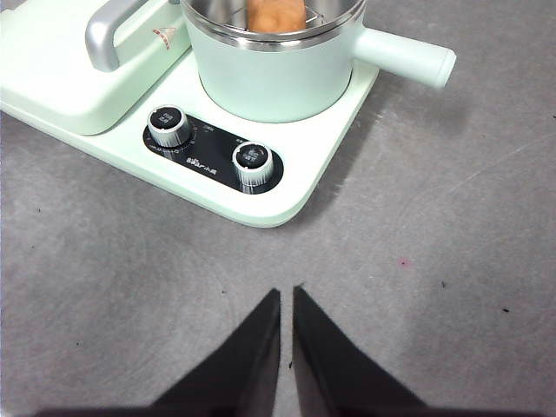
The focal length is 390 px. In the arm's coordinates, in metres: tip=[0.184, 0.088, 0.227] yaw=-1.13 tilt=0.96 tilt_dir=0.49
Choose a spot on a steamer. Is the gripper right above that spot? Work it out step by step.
Steamer: at (278, 78)
Where the gripper would land: (299, 401)
Gap right in the image ≈ -0.013 m
Gap up in the image ≈ 0.218 m
Image right, in the arm's axes = (cos(yaw), sin(yaw)) = (cos(-1.13), sin(-1.13)) = (0.427, -0.904)
Image up, in the arm's axes = (-sin(yaw), cos(yaw)) = (0.904, 0.427)
Move = gap right * image right + gap up * image up = -0.013 * (0.427, -0.904) + 0.218 * (0.904, 0.427) = (0.192, 0.105) m
Target = tip + move = (0.184, 0.088) + (0.192, 0.105) = (0.376, 0.193) m
Distance to move = sqrt(0.192^2 + 0.105^2) = 0.219 m
Lined up (within 0.02 m)? 0.219 >= 0.02, so no
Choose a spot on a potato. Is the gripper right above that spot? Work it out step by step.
Potato: at (276, 13)
Where the gripper would land: (299, 401)
Gap right in the image ≈ -0.014 m
Gap up in the image ≈ 0.264 m
Image right, in the arm's axes = (cos(yaw), sin(yaw)) = (cos(-1.13), sin(-1.13)) = (0.427, -0.904)
Image up, in the arm's axes = (-sin(yaw), cos(yaw)) = (0.904, 0.427)
Move = gap right * image right + gap up * image up = -0.014 * (0.427, -0.904) + 0.264 * (0.904, 0.427) = (0.233, 0.125) m
Target = tip + move = (0.184, 0.088) + (0.233, 0.125) = (0.417, 0.213) m
Distance to move = sqrt(0.233^2 + 0.125^2) = 0.264 m
Lined up (within 0.02 m)? 0.264 >= 0.02, so no
